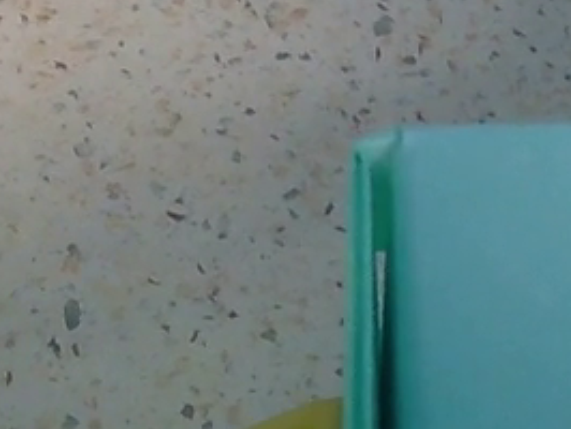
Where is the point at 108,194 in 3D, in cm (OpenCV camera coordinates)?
(-3.5, -0.4, 17.4)

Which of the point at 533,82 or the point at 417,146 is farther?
the point at 533,82

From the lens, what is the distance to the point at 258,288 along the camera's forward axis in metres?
0.16

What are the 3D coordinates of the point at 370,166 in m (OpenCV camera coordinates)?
(0.006, -0.004, 0.060)

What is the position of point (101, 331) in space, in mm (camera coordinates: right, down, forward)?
(-34, 22, 166)

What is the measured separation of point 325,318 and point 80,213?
54 millimetres

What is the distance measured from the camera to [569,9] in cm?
17.1

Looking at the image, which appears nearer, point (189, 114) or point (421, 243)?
point (421, 243)

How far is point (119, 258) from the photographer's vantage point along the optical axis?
17.0 centimetres

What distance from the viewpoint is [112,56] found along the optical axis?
7.17 inches

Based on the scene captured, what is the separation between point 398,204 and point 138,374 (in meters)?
0.12

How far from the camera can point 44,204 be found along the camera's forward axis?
0.573ft

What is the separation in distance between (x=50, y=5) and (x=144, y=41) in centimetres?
2.4

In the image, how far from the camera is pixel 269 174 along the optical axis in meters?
0.17

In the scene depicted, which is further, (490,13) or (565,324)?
(490,13)

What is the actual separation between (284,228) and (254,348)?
2.4cm

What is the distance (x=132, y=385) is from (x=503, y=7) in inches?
4.21

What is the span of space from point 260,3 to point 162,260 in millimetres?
59

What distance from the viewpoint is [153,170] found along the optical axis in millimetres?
174

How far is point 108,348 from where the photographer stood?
16.5 centimetres

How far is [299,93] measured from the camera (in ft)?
0.57
